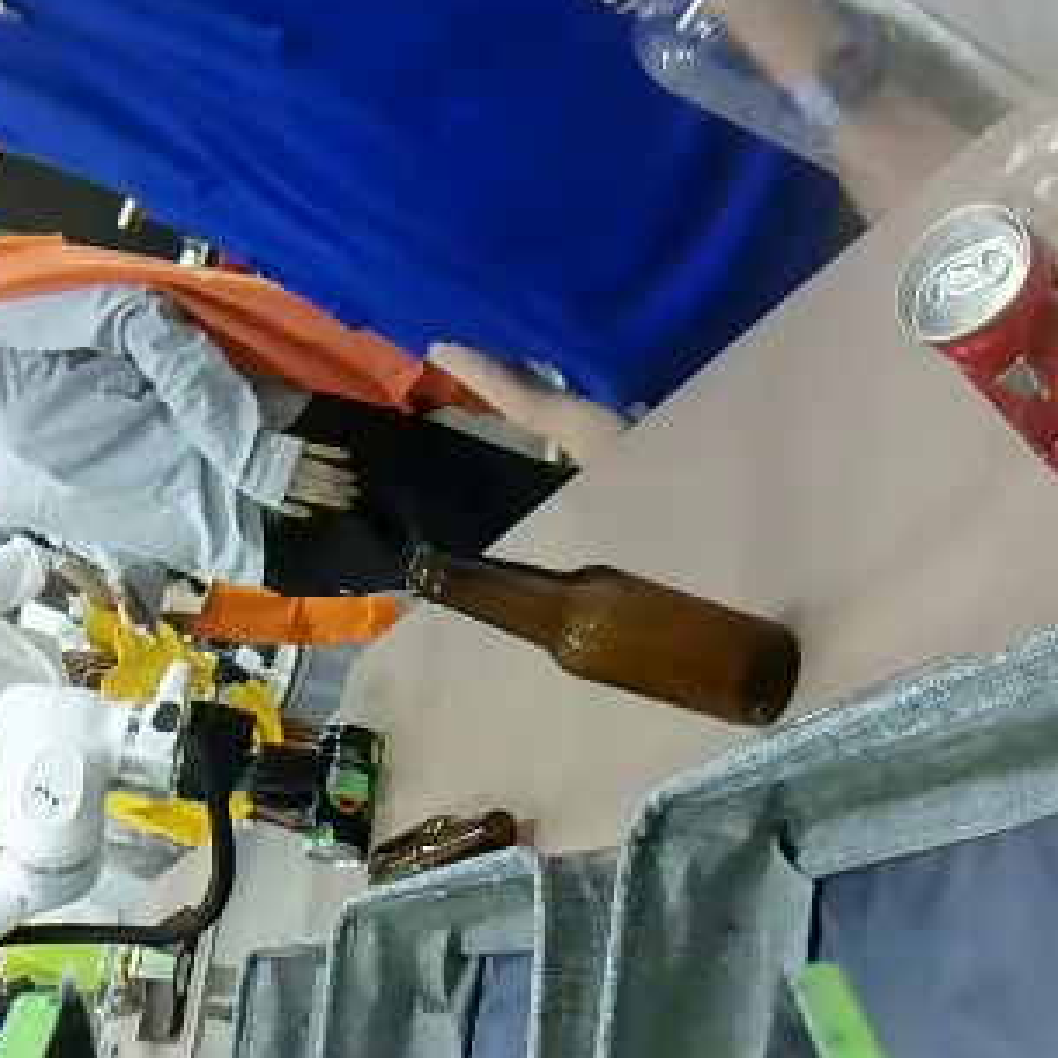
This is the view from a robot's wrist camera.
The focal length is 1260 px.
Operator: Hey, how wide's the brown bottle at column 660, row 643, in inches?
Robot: My estimate is 2.0 inches.
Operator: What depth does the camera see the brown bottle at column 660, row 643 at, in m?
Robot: That's 0.564 meters.
